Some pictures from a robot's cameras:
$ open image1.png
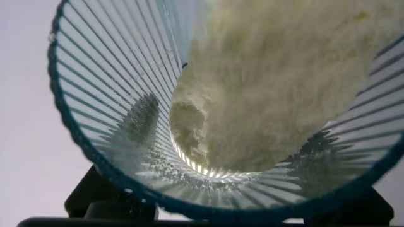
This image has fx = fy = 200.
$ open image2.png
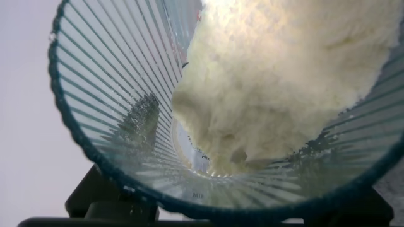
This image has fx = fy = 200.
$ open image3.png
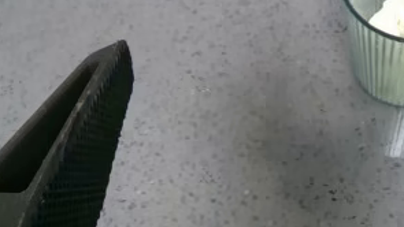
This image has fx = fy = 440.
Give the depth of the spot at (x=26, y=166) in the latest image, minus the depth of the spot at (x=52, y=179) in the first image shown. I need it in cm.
-21.7
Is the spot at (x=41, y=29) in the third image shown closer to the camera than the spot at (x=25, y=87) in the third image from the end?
No
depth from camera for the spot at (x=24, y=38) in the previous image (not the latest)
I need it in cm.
35.7
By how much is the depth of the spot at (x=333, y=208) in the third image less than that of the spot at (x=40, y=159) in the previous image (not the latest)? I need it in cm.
5.0
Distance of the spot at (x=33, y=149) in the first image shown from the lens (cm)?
30.6
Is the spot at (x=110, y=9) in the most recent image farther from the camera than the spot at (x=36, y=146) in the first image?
Yes
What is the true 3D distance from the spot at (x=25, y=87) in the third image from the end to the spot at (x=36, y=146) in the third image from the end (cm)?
8.9
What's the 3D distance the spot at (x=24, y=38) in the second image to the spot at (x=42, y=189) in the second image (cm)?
26.5
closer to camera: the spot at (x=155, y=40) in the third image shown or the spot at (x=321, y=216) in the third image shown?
spot at (x=321, y=216) in the third image shown
